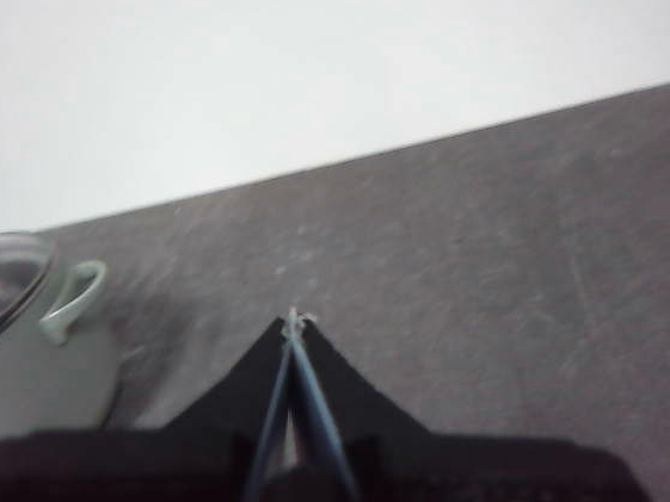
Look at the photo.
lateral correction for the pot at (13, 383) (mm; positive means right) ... -180
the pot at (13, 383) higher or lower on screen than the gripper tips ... lower
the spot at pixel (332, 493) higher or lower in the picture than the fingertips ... lower
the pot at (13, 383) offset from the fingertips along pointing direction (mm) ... 170
